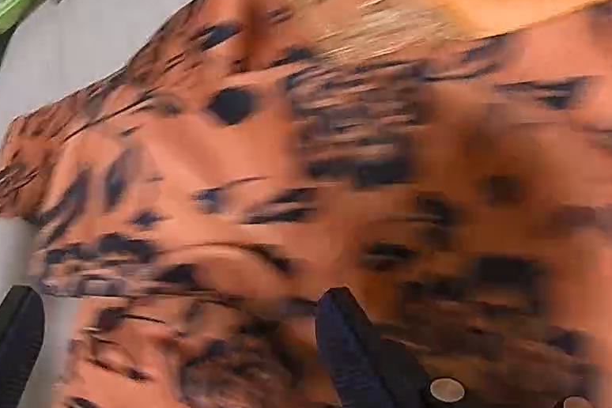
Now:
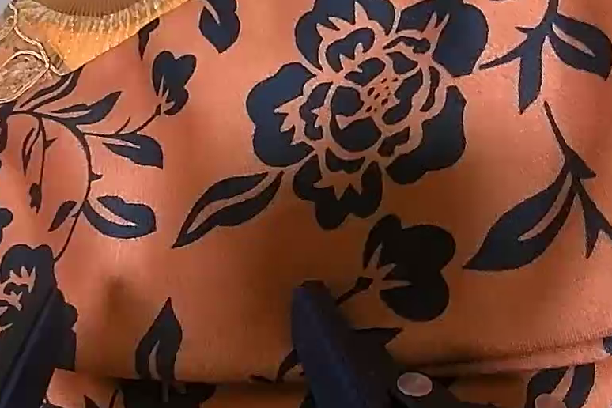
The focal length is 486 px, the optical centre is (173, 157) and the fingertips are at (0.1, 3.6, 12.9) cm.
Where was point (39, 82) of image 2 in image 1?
[444, 42]
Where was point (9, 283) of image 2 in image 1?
[486, 301]
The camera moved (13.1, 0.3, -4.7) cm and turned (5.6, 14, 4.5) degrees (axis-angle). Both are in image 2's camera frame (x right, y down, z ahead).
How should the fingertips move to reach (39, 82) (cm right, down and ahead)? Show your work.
In image 1: (444, 42)
Lens distortion: too large to triangulate
Depth by eye ≈ 24.5 cm
Right of the camera ≈ -7.0 cm
Down from the camera ≈ -3.9 cm
From the fingertips = (right, down, depth) − fingertips = (-7.0, -3.9, 24.5) − (0.1, 3.6, 12.9) = (-7.1, -7.5, 11.6) cm
Would the fingertips close on that exact spot? no
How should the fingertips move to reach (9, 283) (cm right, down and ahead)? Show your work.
In image 1: (486, 301)
Lens distortion: too large to triangulate
Depth by eye ≈ 18.1 cm
Right of the camera ≈ -6.5 cm
Down from the camera ≈ 5.0 cm
From the fingertips = (right, down, depth) − fingertips = (-6.5, 5.0, 18.1) − (0.1, 3.6, 12.9) = (-6.6, 1.4, 5.2) cm
Would the fingertips close on that exact spot? no
